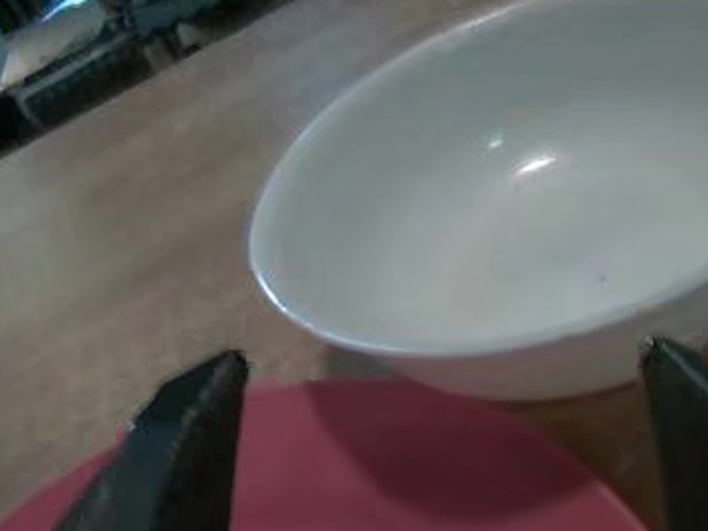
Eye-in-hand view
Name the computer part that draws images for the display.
The graphics processor (GPU).
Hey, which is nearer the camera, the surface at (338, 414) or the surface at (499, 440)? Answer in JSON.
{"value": "surface at (499, 440)"}
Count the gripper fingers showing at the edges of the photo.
Two gripper fingers.
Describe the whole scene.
A glossy white bowl sits on a brownish tabletop, with a flat, smooth red object in front of it. Dark gripper fingers reach in from the bottom left and the right edge. Some dark, blurry items are in the background at the top left.
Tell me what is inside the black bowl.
The bowl is white, and it looks empty.
